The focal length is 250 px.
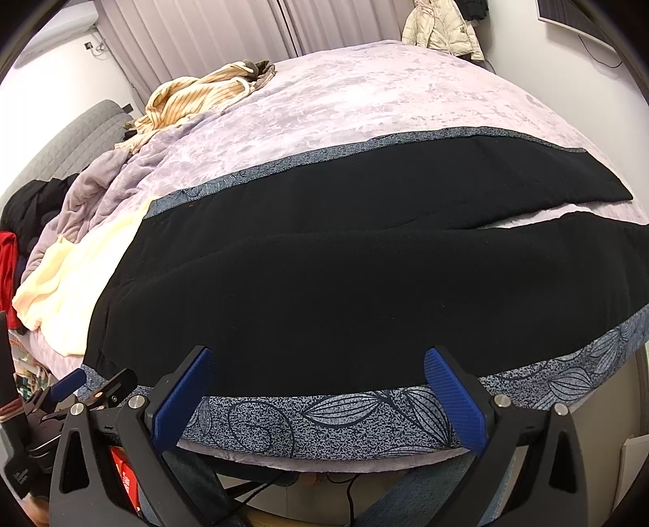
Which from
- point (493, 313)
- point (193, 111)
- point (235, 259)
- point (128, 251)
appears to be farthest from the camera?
point (193, 111)

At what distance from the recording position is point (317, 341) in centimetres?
15.6

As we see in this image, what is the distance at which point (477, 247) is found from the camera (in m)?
0.144

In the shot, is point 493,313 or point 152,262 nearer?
point 493,313

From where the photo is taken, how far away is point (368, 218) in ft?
0.700

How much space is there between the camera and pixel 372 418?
0.449 ft

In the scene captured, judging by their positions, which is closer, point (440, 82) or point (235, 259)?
point (235, 259)

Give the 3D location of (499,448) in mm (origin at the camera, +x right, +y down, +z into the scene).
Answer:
(49, 47, 42)

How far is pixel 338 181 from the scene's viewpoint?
10.05 inches

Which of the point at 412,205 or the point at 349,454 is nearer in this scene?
the point at 349,454

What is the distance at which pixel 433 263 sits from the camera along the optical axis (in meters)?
0.148

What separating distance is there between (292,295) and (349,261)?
4.4 cm

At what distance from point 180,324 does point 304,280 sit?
0.115 metres

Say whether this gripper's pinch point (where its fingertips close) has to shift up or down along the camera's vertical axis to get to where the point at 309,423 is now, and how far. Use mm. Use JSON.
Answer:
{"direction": "down", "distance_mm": 60}

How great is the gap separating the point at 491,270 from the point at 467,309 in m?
0.033

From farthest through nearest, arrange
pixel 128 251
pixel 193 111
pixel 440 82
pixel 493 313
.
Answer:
1. pixel 193 111
2. pixel 440 82
3. pixel 128 251
4. pixel 493 313

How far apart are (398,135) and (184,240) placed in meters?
0.309

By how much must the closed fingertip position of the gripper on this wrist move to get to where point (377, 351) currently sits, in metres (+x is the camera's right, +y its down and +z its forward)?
(0.035, 0.009, 0.018)

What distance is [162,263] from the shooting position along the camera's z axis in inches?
10.64

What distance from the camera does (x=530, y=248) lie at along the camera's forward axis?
13.4 centimetres

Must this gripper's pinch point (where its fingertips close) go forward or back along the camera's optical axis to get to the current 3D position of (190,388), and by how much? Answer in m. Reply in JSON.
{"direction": "back", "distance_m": 0.044}

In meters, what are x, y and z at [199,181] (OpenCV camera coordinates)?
(-0.213, -0.172, 0.390)

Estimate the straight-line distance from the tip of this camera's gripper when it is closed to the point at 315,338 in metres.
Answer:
0.028

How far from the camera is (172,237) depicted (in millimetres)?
294

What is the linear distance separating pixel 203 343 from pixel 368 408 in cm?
12.9

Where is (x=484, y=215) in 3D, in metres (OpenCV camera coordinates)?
(0.147, -0.054, 0.180)

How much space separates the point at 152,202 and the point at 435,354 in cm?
49.6
